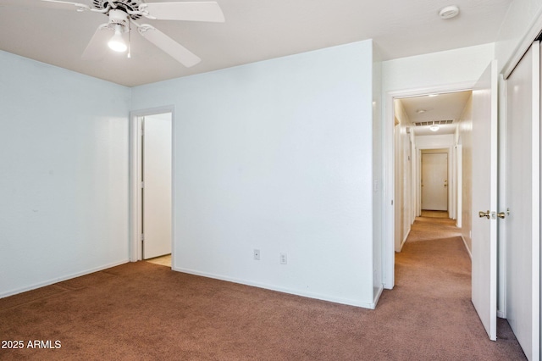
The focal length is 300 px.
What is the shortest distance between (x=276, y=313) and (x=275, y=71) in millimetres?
2351

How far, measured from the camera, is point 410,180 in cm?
711

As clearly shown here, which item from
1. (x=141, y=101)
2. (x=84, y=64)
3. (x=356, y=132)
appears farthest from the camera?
(x=141, y=101)

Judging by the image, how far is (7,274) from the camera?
3021mm

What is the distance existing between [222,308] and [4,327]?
168 cm

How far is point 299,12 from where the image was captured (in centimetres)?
226

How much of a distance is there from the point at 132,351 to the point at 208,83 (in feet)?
9.14

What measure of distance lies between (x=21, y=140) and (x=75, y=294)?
66.4 inches

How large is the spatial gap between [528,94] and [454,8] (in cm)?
81

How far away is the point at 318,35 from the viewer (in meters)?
2.63

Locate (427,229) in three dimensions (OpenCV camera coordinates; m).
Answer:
(3.54, 1.10, 6.89)

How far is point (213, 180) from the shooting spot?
11.7ft

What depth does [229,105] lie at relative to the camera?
3479 millimetres

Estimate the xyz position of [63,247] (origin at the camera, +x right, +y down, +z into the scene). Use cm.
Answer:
(-239, 77, 350)

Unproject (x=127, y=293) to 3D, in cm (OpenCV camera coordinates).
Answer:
(-147, 115, 311)

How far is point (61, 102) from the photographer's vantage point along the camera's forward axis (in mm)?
3500

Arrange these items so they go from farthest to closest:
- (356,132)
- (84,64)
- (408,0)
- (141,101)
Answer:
1. (141,101)
2. (84,64)
3. (356,132)
4. (408,0)

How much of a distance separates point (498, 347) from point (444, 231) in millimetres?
4914

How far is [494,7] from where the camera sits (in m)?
2.18

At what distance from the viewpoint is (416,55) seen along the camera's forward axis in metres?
3.08

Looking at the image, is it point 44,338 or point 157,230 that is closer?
point 44,338

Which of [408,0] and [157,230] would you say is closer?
[408,0]

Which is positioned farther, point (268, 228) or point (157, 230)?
point (157, 230)
